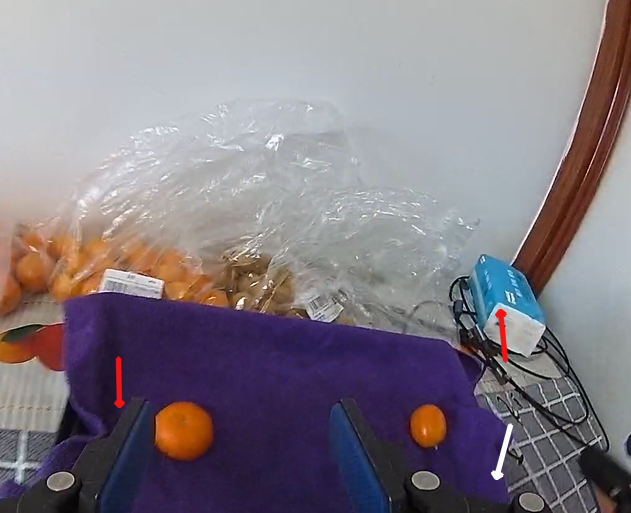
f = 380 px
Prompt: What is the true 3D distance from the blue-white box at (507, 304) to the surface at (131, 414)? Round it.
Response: Best guess: 47 centimetres.

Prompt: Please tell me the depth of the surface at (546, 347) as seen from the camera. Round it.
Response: Estimated at 51 centimetres.

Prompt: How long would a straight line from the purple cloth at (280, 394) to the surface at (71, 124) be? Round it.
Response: Straight line: 32 centimetres.

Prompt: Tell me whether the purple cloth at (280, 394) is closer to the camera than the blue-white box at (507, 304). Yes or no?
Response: yes

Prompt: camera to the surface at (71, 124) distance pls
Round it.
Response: The camera is 30 centimetres from the surface at (71, 124).

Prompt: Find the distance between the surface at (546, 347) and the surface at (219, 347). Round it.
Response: They're about 50 centimetres apart.

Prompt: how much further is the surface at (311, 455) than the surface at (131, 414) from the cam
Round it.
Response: 16 centimetres more distance.

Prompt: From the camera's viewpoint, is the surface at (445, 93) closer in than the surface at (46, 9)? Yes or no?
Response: no

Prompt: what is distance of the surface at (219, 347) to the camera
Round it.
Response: That's 29 centimetres.

